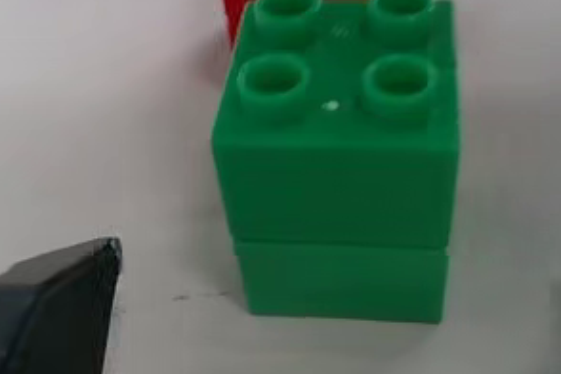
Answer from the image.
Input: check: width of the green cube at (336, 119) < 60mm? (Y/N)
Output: Y
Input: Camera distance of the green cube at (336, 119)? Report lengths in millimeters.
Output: 92mm
